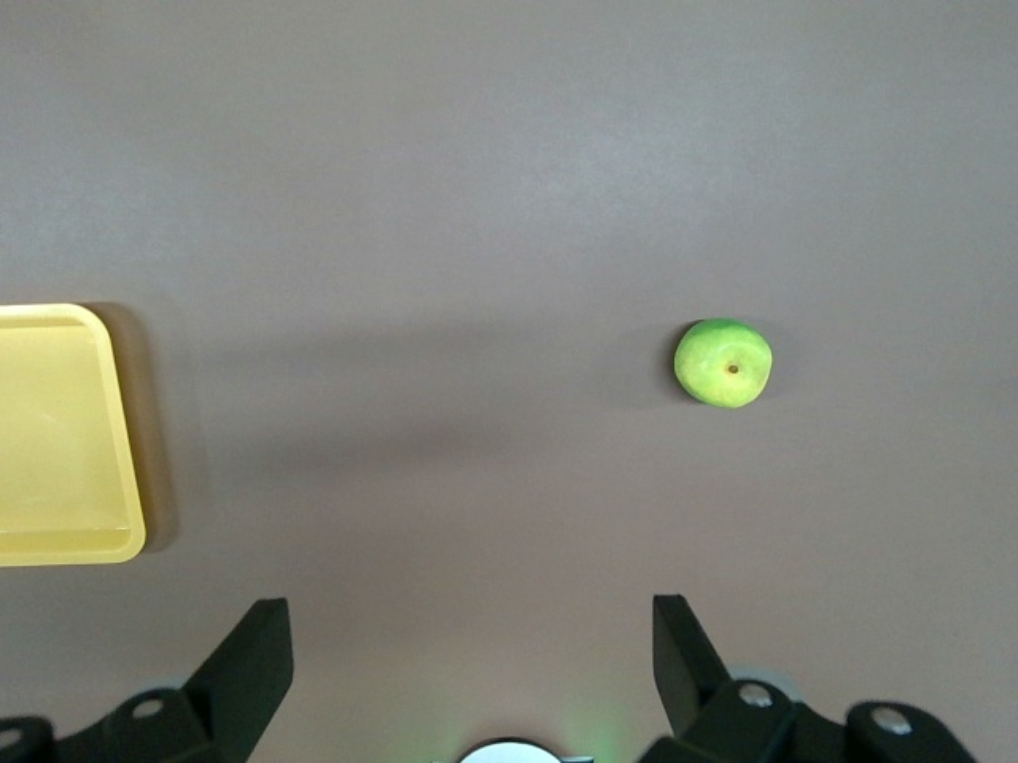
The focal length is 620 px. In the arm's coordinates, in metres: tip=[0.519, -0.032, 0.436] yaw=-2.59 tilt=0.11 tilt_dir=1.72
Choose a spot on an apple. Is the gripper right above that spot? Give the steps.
Apple: pixel (722, 356)
Going straight down, the gripper lands at: (516, 347)
Error right in the image ~ 0.180 m
Error up in the image ~ 0.000 m
Image right, in the arm's axes = (cos(yaw), sin(yaw)) = (cos(-2.59), sin(-2.59)) = (-0.852, -0.524)
Image up, in the arm's axes = (-sin(yaw), cos(yaw)) = (0.524, -0.852)
Move = error right * image right + error up * image up = 0.180 * (-0.852, -0.524) + 0.000 * (0.524, -0.852) = (-0.153, -0.094) m
Goal = tip + move = (0.519, -0.032) + (-0.153, -0.094) = (0.366, -0.126) m
Length of the move = sqrt((-0.153)**2 + (-0.094)**2) = 0.180 m
Lined up (within 0.02 m)? 0.180 >= 0.02, so no
